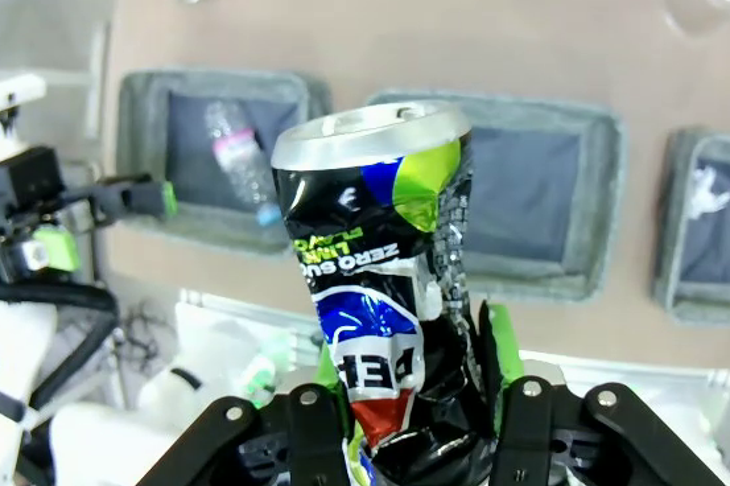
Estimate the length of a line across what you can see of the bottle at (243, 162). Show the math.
Actual size ≈ 5.7 cm
Edges: (224, 172), (263, 152)
Size in the image = √((263 - 224)² + (172 - 152)²) = 44 px
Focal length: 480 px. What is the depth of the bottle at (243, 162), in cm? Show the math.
Distance = focal length · actual size / size in the image = 480 · 5.7 / 44 = 62.2 cm
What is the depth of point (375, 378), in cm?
10.9
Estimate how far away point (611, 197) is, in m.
0.495
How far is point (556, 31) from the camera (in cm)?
53.2
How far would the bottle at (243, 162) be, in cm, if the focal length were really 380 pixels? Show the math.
Distance = focal length · actual size / size in the image = 380 · 5.7 / 44 = 49.2 cm
